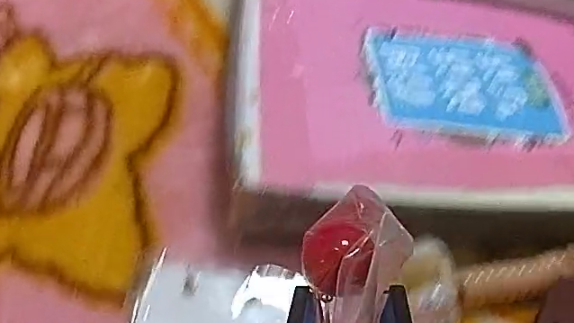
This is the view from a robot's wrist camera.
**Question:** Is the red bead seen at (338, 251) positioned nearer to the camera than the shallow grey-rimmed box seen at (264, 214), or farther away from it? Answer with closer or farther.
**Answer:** Closer

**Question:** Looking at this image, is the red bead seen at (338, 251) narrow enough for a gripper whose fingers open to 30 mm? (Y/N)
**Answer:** Y

